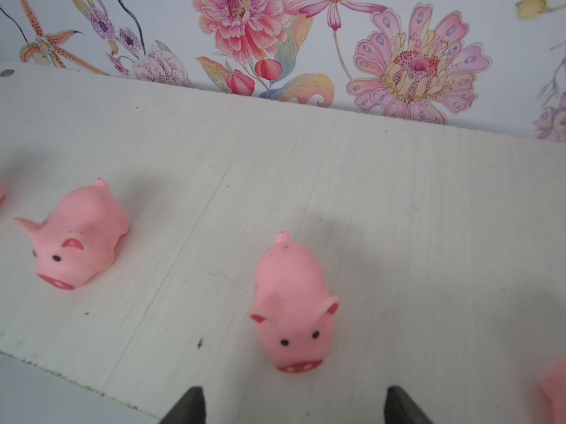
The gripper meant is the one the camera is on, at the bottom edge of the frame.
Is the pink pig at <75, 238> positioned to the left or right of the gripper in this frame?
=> left
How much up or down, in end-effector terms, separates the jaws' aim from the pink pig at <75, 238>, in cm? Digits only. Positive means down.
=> -3.5
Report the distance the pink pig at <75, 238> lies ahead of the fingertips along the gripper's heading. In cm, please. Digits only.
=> 4.5
